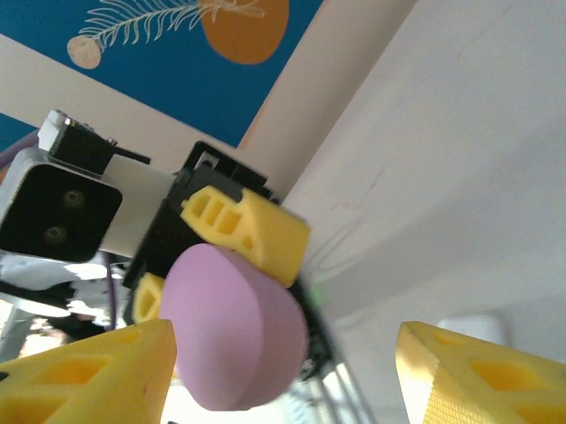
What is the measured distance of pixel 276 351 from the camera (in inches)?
3.90

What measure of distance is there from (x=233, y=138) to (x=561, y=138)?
1.742 ft

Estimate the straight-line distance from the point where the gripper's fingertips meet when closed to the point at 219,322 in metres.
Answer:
0.025

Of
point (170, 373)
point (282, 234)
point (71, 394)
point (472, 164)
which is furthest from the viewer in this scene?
point (472, 164)

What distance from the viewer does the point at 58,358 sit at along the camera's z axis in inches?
2.72

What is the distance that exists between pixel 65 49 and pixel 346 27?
0.490m

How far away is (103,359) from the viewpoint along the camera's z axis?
6.9 cm

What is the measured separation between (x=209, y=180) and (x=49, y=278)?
36.8cm

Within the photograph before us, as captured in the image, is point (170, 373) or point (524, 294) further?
point (524, 294)

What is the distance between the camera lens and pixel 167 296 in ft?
0.428

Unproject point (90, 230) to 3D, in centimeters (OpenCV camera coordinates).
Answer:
(-9.3, 1.0, 16.9)

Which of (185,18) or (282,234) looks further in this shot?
(185,18)

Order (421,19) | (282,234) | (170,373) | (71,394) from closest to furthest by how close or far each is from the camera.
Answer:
(71,394)
(170,373)
(282,234)
(421,19)

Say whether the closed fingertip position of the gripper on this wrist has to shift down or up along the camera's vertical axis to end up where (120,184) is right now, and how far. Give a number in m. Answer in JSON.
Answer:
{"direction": "up", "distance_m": 0.048}

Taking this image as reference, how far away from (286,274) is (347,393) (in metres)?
0.385

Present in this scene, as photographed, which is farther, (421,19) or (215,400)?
(421,19)

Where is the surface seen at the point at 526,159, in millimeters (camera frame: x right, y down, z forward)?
(257, -53, 358)

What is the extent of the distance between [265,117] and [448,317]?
0.499 metres

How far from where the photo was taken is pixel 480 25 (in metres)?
0.469

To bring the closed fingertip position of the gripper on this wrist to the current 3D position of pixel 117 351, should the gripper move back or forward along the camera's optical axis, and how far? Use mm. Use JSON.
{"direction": "back", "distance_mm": 23}

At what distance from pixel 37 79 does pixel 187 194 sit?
1.916 ft

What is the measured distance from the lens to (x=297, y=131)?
73.8 cm

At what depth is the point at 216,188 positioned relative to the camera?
149mm

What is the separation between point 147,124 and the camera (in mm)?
650

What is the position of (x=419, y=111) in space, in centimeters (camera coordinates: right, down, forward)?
(20.5, -14.5, 50.6)

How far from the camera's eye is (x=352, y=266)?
0.510m

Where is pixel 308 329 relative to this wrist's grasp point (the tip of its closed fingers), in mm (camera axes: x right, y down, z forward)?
(41, 148, 434)
